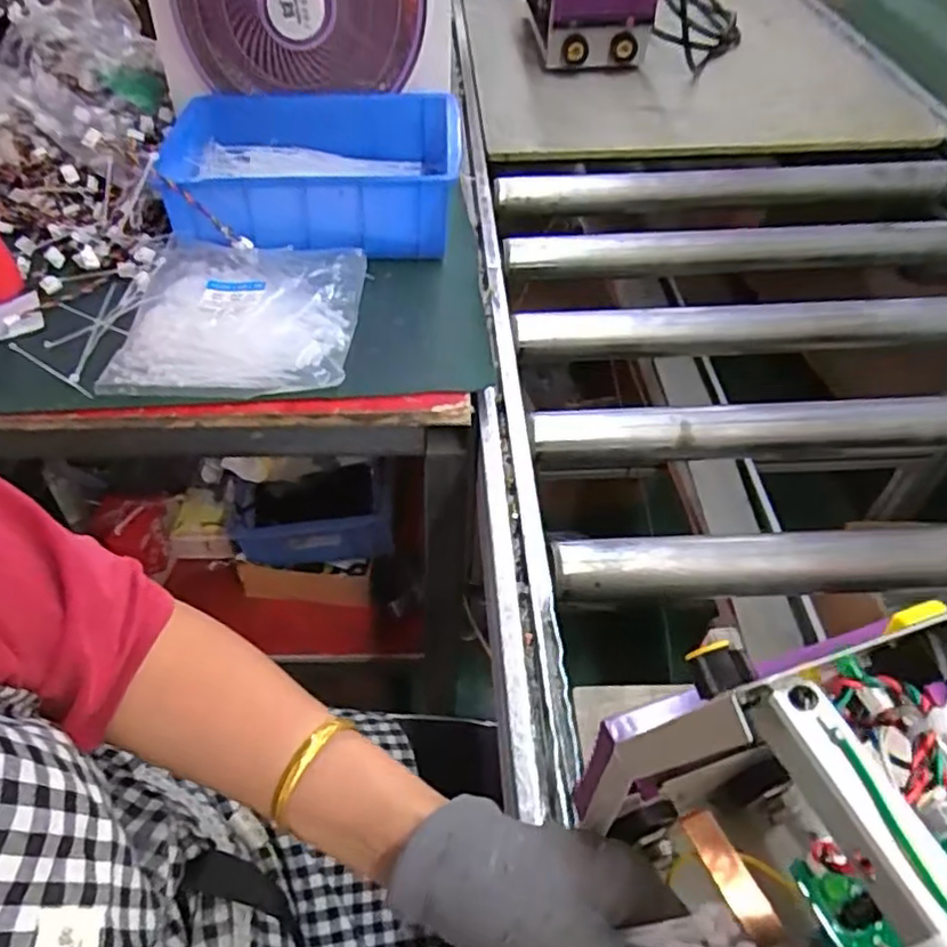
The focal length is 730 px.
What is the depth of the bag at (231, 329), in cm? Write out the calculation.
Edges: (96, 391), (365, 258)
Physical size ≈ 27.6 cm
Size in pixels = √((365 - 96)² + (391 - 258)²) = 300 px
Distance from the camera = focal length × physical size / size in pixels = 730 × 27.6 / 300 = 67.2 cm
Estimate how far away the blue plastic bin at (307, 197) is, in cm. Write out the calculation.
Edges: (155, 171), (459, 171)
Physical size ≈ 31.6 cm
Size in pixels = 459 - 155 = 304 px
Distance from the camera = focal length × physical size / size in pixels = 730 × 31.6 / 304 = 75.9 cm
